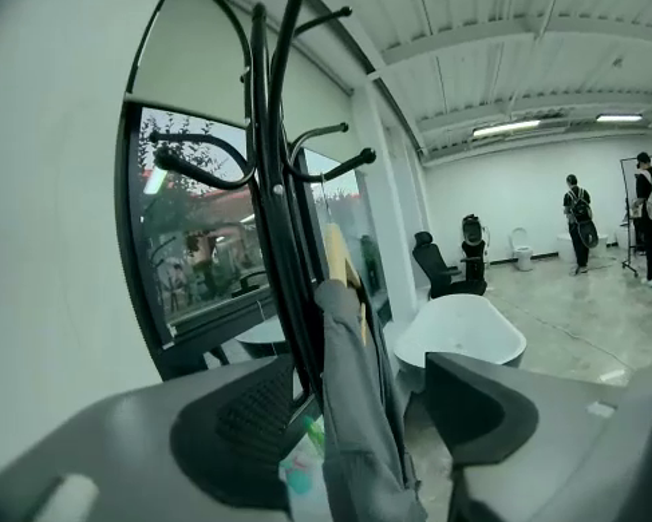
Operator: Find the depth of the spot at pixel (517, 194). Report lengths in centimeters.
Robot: 273.2 centimeters
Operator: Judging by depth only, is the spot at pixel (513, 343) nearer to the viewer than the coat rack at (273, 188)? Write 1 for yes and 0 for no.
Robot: 0
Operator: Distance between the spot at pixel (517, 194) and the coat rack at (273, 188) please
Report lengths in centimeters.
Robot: 464.2 centimeters
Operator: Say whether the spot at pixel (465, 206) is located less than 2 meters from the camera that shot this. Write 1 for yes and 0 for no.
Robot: 0
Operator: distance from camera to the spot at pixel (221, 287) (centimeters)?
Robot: 66.0 centimeters
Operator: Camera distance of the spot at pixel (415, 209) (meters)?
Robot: 2.272 meters
